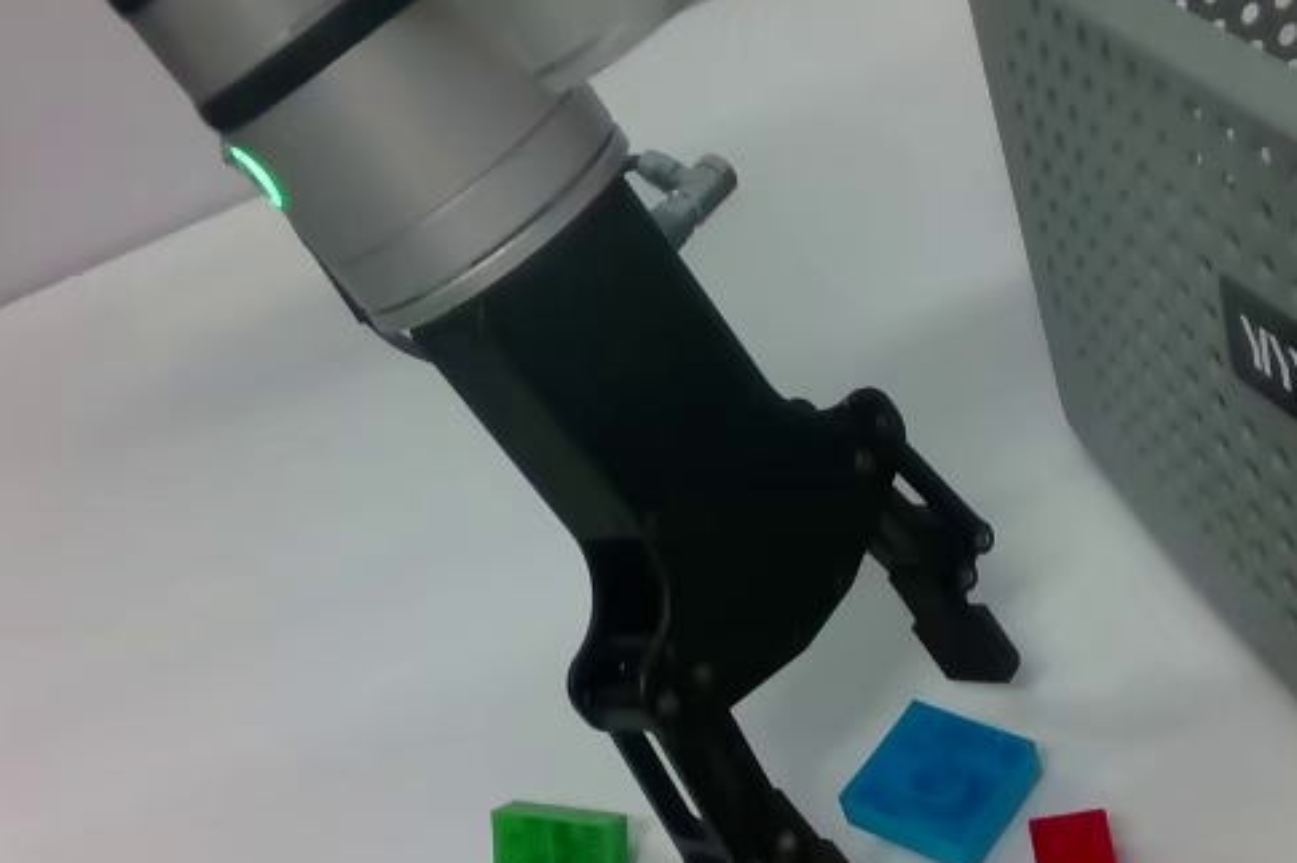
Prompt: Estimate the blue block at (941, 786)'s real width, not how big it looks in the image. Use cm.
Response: 3 cm.

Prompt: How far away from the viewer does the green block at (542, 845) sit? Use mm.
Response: 374 mm.

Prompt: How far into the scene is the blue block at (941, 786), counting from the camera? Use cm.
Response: 35 cm.

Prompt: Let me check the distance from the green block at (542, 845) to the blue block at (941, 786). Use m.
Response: 0.09 m.

